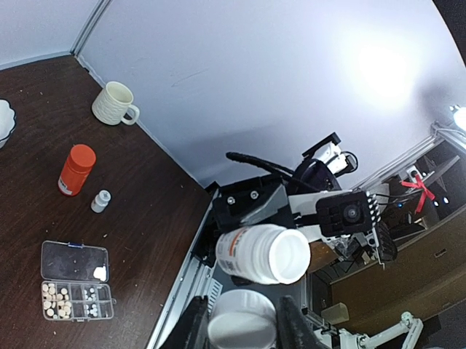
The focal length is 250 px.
After a horizontal flip of this photo, the gripper would be on which side of the orange-red bottle at x=81, y=159: right or left?
left

Would the white bottle at x=103, y=198 have to move leftward in the picture to reach its centre?
no

If only the white bottle at x=103, y=198 can be moved, which way, left or right, should it go in the camera image to line up with the gripper?
right

